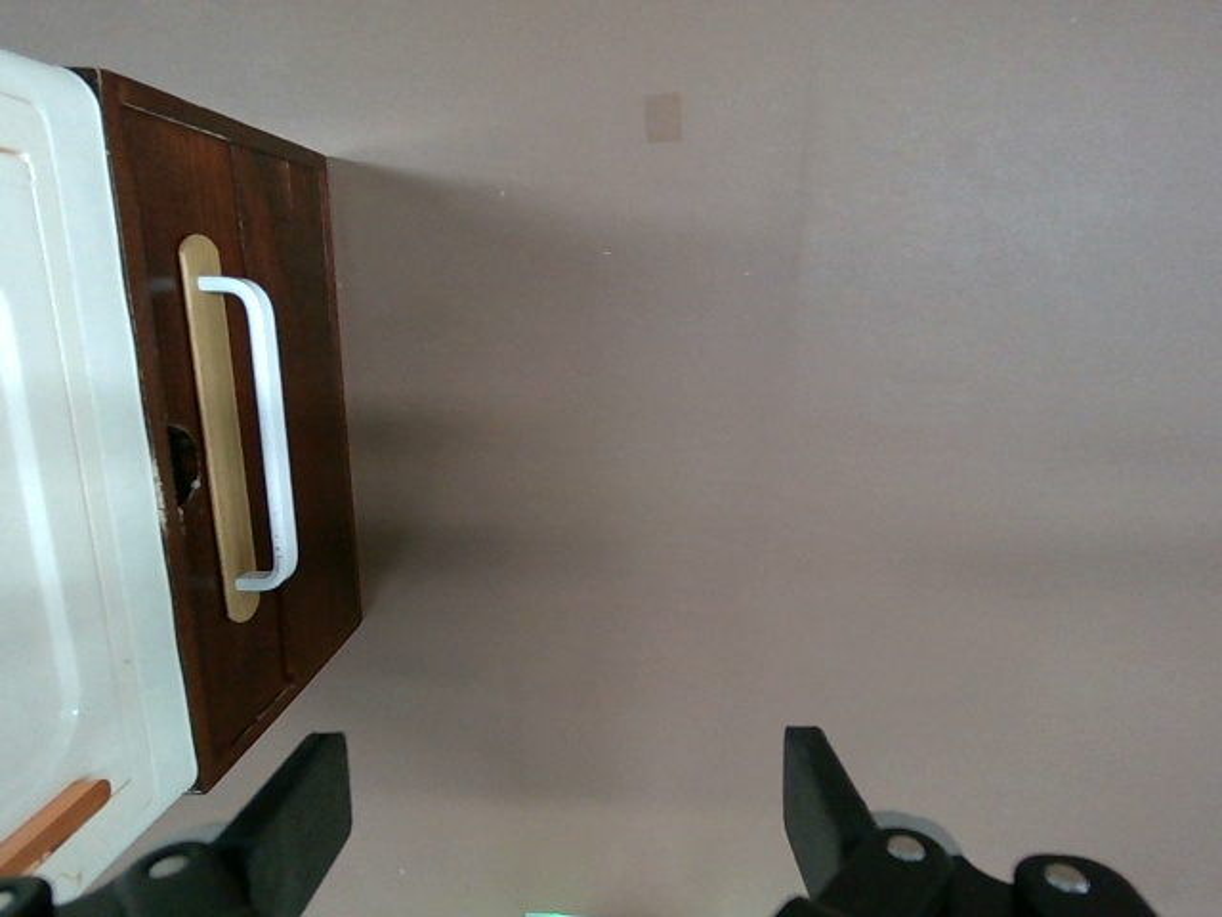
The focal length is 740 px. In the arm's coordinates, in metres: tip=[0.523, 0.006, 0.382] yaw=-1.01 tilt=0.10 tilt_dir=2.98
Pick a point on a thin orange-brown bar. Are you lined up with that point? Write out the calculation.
Thin orange-brown bar: pixel (48, 824)
Spot straight below the gripper: (633, 413)
Offset right in the image ≈ -0.216 m
Offset up in the image ≈ -0.112 m
Image right, in the arm's axes = (cos(yaw), sin(yaw)) = (cos(-1.01), sin(-1.01)) = (0.532, -0.847)
Image up, in the arm's axes = (-sin(yaw), cos(yaw)) = (0.847, 0.532)
Move = offset right × image right + offset up × image up = -0.216 × (0.532, -0.847) + (-0.112) × (0.847, 0.532) = (-0.210, 0.123) m
Goal = tip + move = (0.523, 0.006) + (-0.210, 0.123) = (0.313, 0.129) m
Length of the move = √((-0.210)² + 0.123²) = 0.243 m
Lined up (within 0.02 m)? 0.243 ≥ 0.02, so no
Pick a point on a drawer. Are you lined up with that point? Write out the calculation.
Drawer: pixel (239, 421)
Spot straight below the gripper: (633, 413)
Offset right in the image ≈ -0.207 m
Offset up in the image ≈ 0.020 m
Image right, in the arm's axes = (cos(yaw), sin(yaw)) = (cos(-1.01), sin(-1.01)) = (0.532, -0.847)
Image up, in the arm's axes = (-sin(yaw), cos(yaw)) = (0.847, 0.532)
Move = offset right × image right + offset up × image up = -0.207 × (0.532, -0.847) + 0.020 × (0.847, 0.532) = (-0.093, 0.186) m
Goal = tip + move = (0.523, 0.006) + (-0.093, 0.186) = (0.430, 0.192) m
Length of the move = √((-0.093)² + 0.186²) = 0.208 m
Lined up (within 0.02 m)? 0.208 ≥ 0.02, so no
